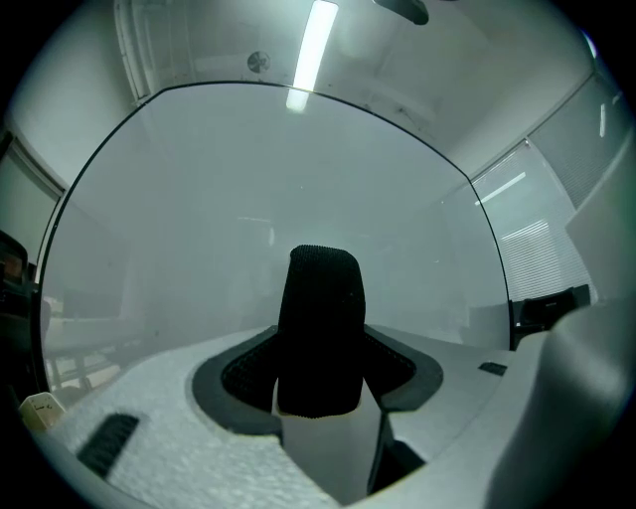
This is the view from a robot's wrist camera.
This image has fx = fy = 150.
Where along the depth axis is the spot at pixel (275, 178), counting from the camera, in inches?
5.7 in
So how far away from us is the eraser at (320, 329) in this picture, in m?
0.095 m
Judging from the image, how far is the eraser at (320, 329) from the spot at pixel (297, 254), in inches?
2.2 in
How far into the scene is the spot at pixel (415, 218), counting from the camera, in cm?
19.6 cm
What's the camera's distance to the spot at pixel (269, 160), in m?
0.151 m
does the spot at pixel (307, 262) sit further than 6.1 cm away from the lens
yes
